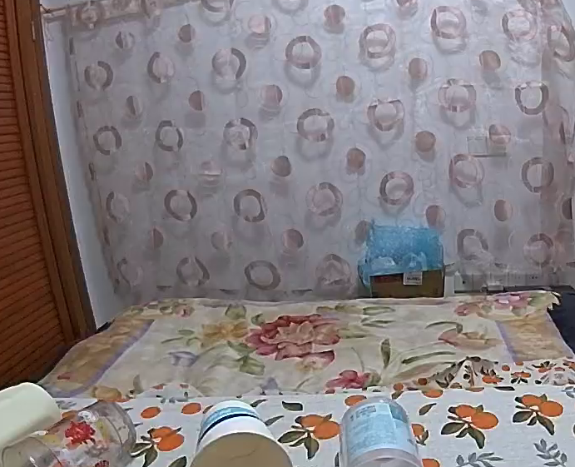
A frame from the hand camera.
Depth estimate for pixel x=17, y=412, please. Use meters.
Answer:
~0.38 meters
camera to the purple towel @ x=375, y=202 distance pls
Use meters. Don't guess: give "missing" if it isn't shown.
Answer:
missing
